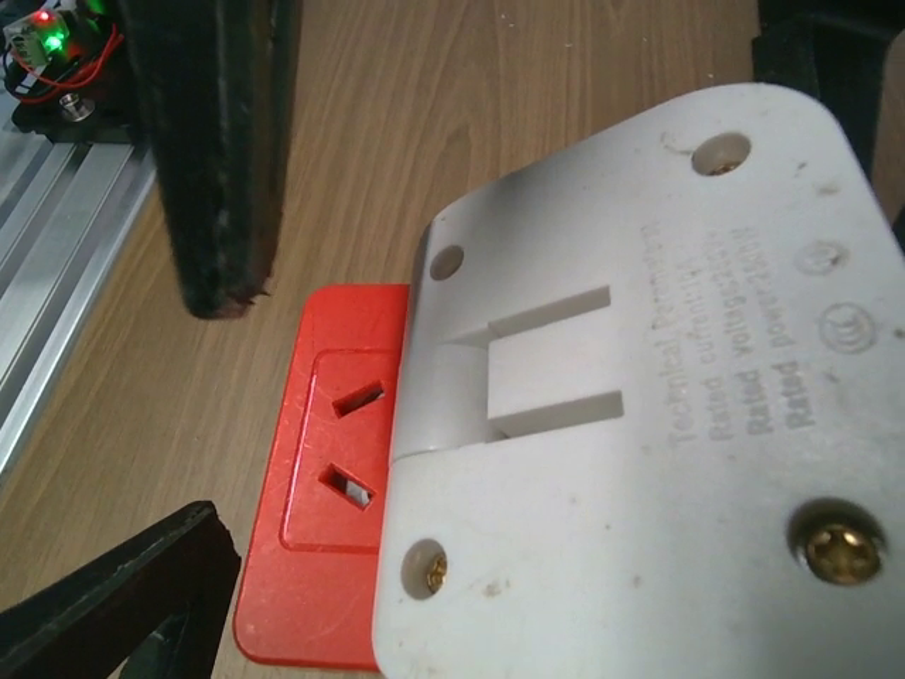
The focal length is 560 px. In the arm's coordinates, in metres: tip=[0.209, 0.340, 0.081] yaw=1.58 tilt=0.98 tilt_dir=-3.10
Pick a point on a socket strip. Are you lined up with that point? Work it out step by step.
Socket strip: pixel (648, 467)
Where the gripper would land if it went straight down: (457, 531)
Gap right in the picture ≈ 0.020 m
Gap up in the picture ≈ -0.004 m
Picture right, in the arm's axes = (cos(yaw), sin(yaw)) = (cos(1.58), sin(1.58)) = (-0.009, 1.000)
Picture up, in the arm's axes = (-sin(yaw), cos(yaw)) = (-1.000, -0.009)
Move = gap right × picture right + gap up × picture up = 0.020 × (-0.009, 1.000) + (-0.004) × (-1.000, -0.009) = (0.004, 0.020) m
Target = tip + move = (0.209, 0.340) + (0.004, 0.020) = (0.213, 0.360) m
Distance to move = √(0.004² + 0.020²) = 0.02040 m
Lined up (within 0.02 m)? 0.02040 ≥ 0.02, so no
